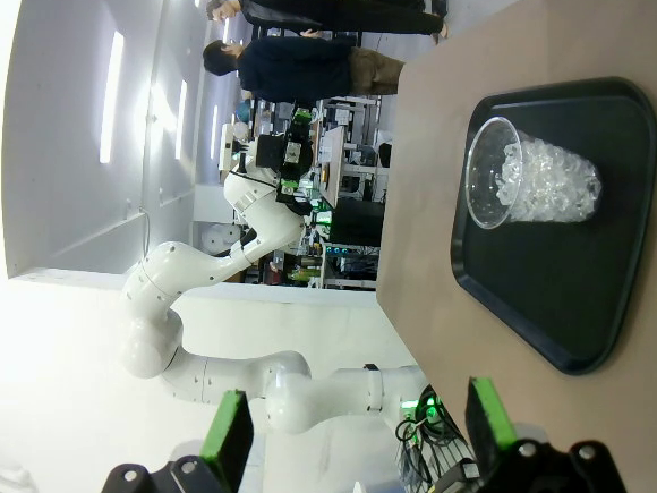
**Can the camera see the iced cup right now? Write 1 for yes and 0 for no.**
1

